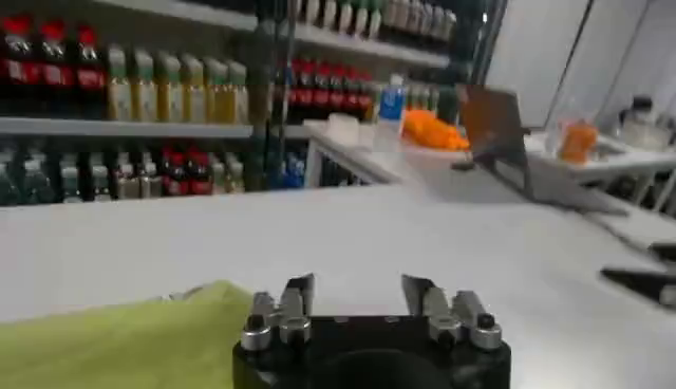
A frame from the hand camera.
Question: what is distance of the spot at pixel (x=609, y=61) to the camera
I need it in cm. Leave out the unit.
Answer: 312

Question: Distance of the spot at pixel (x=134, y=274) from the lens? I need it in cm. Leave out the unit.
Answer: 35

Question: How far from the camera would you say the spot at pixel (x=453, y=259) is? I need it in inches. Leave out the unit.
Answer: 19

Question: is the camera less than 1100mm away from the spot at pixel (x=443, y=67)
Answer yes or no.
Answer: no

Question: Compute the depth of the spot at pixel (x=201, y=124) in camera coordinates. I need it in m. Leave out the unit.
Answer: 1.18

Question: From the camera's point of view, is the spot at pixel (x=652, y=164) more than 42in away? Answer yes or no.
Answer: yes

